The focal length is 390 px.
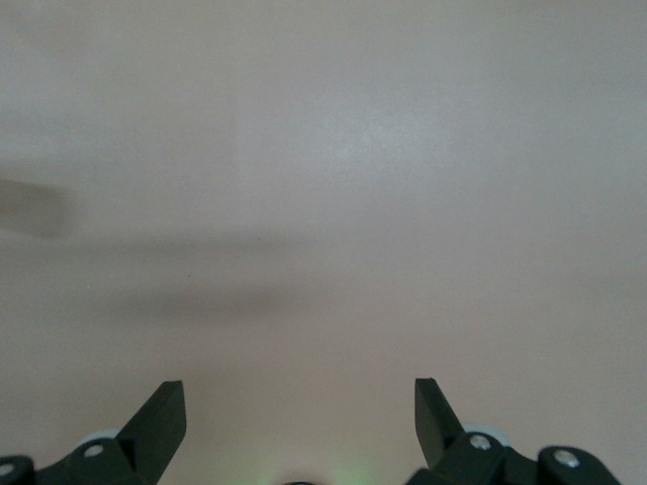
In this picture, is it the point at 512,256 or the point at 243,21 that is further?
the point at 512,256

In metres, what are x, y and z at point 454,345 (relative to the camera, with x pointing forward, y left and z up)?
(0.671, -0.221, -0.174)

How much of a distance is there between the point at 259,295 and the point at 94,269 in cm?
26.7

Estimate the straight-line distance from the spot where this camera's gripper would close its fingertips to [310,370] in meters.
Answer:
0.527

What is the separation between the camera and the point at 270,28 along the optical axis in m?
0.579

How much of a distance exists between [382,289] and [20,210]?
1.922 feet

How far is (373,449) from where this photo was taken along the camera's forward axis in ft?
2.280

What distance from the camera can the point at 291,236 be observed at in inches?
24.82

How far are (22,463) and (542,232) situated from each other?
27.69 inches

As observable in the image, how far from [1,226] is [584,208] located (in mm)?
937

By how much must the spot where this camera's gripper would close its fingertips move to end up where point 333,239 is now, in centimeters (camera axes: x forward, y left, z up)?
(47.0, -2.3, 6.6)

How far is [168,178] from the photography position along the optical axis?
0.608 meters

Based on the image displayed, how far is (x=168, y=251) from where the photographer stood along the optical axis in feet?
2.049

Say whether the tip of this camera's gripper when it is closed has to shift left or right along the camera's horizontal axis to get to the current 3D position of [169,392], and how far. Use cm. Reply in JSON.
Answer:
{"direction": "left", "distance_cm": 5.1}

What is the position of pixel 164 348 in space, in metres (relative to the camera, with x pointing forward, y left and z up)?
(0.649, 0.269, -0.174)

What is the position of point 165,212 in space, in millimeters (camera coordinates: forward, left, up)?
(615, 253, 50)

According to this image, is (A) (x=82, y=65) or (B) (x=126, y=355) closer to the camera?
(A) (x=82, y=65)

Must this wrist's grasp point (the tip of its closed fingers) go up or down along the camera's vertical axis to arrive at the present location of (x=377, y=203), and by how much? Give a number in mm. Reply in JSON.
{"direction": "up", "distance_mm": 125}

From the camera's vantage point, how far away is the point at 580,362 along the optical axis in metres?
0.685

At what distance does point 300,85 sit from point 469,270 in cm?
40.2

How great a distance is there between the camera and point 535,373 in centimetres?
68.5

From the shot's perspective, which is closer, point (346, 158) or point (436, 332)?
point (346, 158)

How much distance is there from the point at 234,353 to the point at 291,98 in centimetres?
42.3

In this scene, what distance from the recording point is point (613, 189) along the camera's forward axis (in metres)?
0.638

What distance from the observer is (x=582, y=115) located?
2.026 feet
